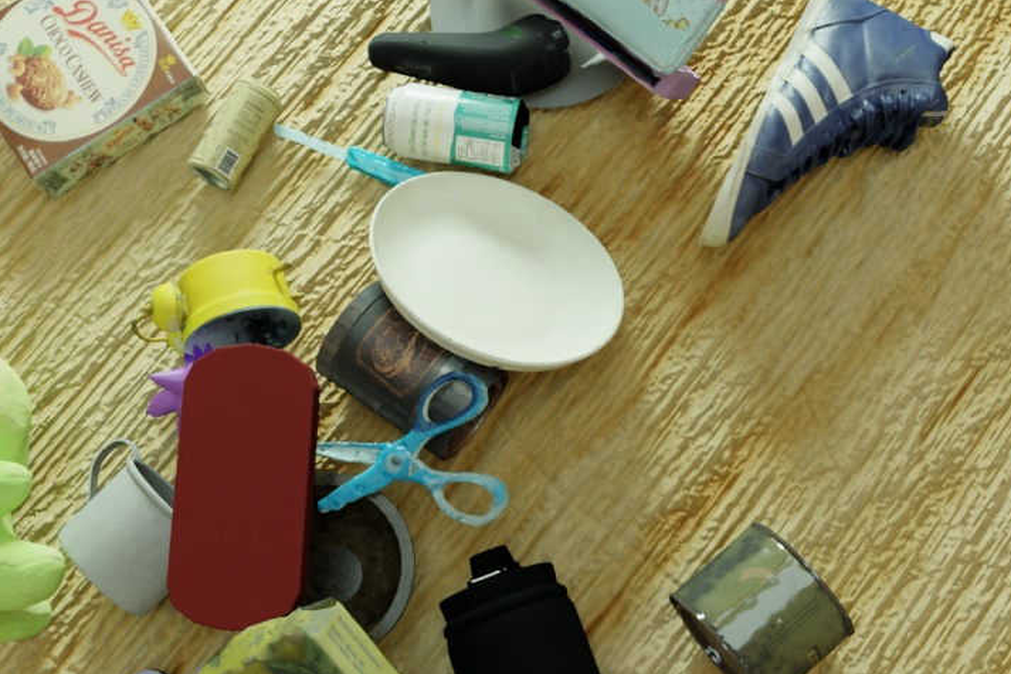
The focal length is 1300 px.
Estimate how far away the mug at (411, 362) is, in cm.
88.9
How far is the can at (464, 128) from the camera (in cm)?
95.1
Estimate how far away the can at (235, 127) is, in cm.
97.1
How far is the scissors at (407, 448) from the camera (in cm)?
83.2
